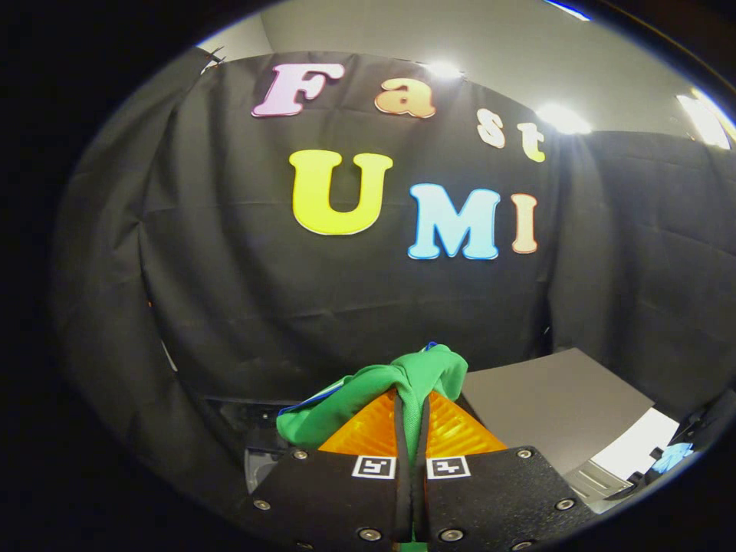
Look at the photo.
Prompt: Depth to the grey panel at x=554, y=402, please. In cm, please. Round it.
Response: approximately 29 centimetres

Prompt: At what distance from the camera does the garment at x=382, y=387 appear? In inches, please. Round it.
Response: approximately 5 inches

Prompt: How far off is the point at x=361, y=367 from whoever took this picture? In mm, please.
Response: approximately 870 millimetres

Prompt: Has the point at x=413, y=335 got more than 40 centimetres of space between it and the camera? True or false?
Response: true

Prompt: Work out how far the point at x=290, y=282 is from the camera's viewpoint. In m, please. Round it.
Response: approximately 0.75 metres

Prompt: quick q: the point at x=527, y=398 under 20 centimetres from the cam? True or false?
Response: false

